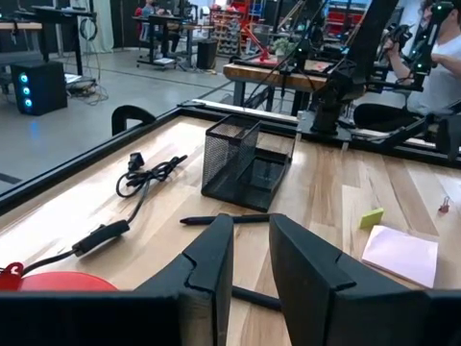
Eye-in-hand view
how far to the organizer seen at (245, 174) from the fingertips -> Something like 40.9 centimetres.
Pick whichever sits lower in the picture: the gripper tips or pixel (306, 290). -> In the picture, pixel (306, 290) appears lower than the gripper tips.
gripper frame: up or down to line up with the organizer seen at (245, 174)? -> It's down in the gripper's frame.
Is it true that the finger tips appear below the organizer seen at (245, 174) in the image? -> Yes.
